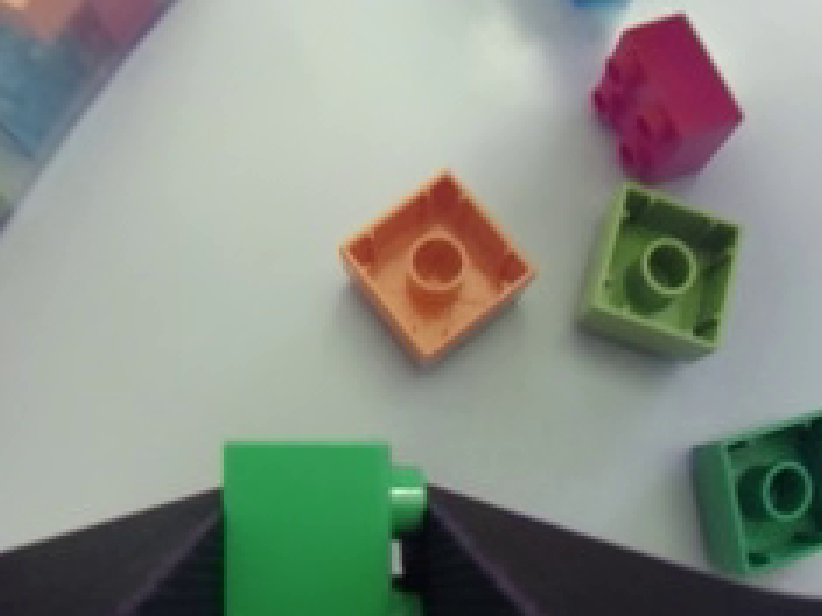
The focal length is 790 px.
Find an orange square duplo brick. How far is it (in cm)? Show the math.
Pixel: (438, 267)
Endpoints: (392, 209), (480, 323)
Size in pixels = √((480 − 392)² + (323 − 209)²) = 144 px
Real size ≈ 3.3 cm
Distance = focal length × real size / size in pixels = 790 × 3.3 / 144 = 18.1 cm
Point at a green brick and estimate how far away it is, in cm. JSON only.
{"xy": [655, 292], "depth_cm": 16.9}
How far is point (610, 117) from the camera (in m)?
0.194
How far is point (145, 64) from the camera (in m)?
0.220
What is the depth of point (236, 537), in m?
0.092
